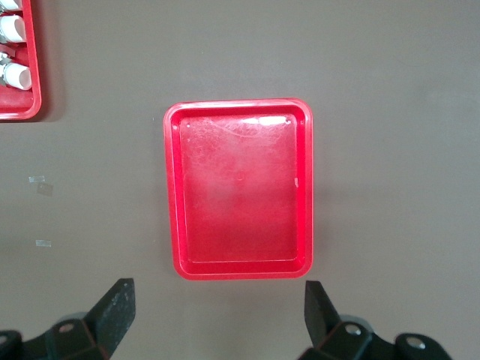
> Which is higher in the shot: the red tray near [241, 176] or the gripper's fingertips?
The red tray near [241, 176].
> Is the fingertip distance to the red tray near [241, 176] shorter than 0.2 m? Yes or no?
No.
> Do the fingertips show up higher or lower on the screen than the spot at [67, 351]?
Higher.
